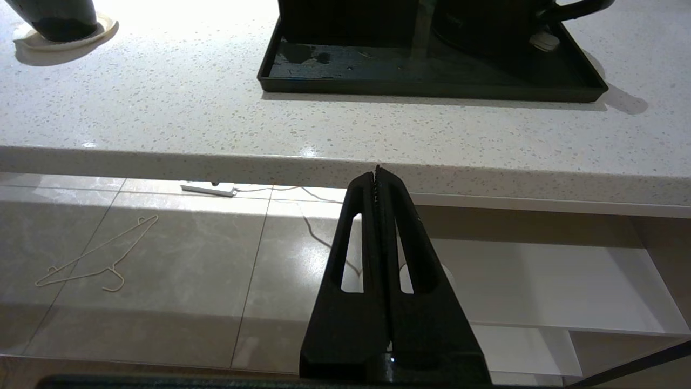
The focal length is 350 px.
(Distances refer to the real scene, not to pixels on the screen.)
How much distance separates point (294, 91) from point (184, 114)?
100 mm

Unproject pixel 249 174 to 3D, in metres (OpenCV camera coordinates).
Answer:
(-0.085, -0.017, 0.298)

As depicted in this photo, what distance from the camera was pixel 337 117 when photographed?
0.990 ft

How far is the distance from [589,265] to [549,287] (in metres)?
0.104

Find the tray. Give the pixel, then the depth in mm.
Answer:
(432, 88), 335 mm

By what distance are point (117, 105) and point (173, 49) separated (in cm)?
9.4

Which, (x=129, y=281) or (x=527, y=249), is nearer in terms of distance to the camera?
(x=527, y=249)

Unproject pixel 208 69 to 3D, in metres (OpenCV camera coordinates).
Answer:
(-0.139, -0.124, 0.344)

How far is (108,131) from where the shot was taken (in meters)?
0.291

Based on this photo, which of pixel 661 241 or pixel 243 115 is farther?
pixel 661 241

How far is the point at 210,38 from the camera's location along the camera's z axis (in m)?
0.378

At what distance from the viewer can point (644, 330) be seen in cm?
64.8

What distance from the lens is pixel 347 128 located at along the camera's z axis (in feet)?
0.975

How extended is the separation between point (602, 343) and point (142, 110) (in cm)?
86.7

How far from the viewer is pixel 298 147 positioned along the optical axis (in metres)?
0.281

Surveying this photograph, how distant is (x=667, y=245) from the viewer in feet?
2.209

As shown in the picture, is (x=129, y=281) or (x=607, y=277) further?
(x=129, y=281)

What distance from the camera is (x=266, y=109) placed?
1.010 ft
